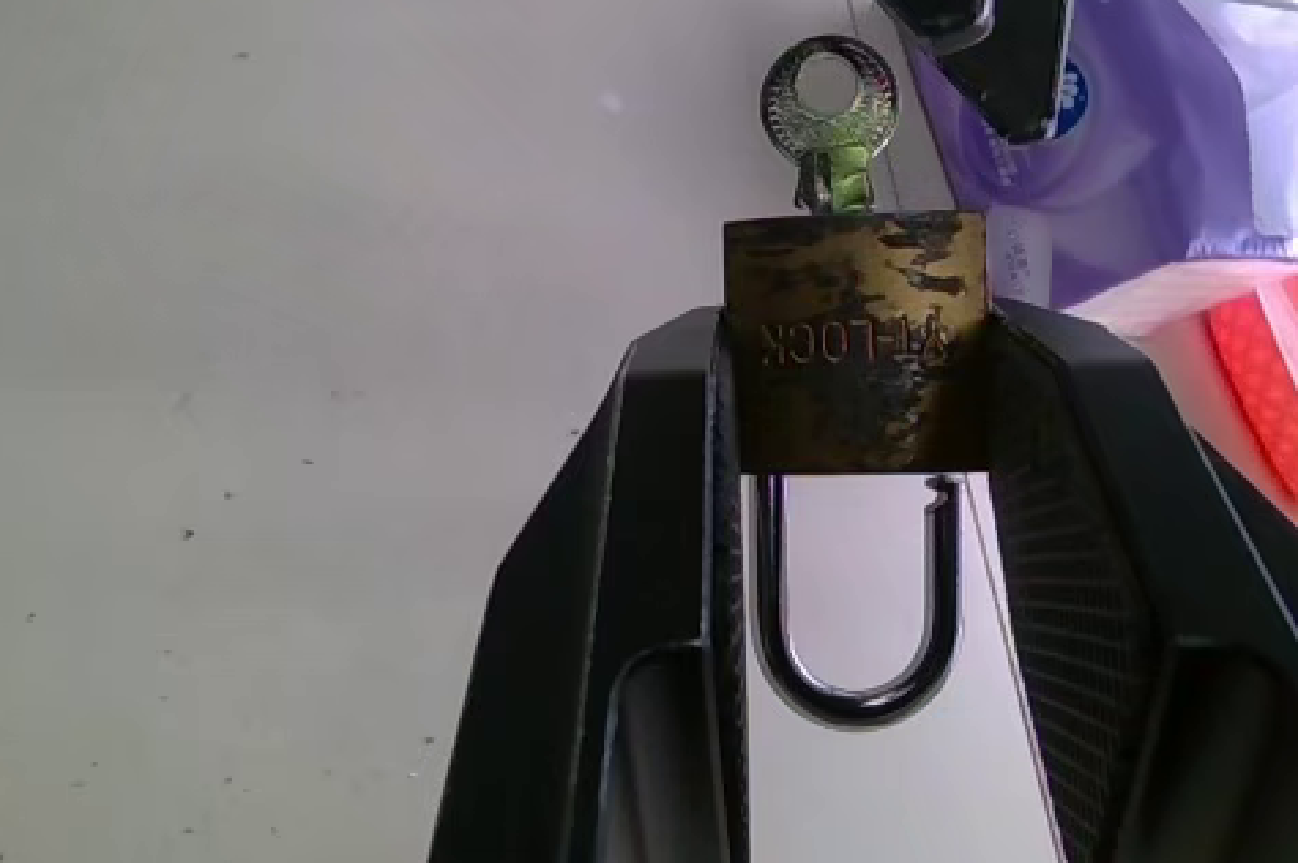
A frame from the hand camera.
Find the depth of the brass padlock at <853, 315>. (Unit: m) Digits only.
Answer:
0.096
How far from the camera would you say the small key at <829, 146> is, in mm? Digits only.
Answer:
101
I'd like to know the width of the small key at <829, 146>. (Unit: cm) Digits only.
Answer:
1.2
